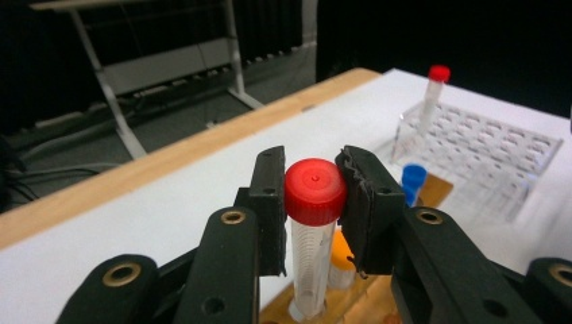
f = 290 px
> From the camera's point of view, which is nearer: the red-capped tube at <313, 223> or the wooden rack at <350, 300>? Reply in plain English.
Closer: the red-capped tube
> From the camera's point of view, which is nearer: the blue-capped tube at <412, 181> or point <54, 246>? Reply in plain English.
Closer: the blue-capped tube at <412, 181>
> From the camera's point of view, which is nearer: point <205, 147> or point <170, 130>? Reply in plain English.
Closer: point <205, 147>
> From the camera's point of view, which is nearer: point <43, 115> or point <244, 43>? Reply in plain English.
Closer: point <43, 115>
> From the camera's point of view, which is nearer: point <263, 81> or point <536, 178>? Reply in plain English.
Closer: point <536, 178>
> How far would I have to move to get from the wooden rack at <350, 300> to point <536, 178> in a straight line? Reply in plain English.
It comes to 0.242 m.
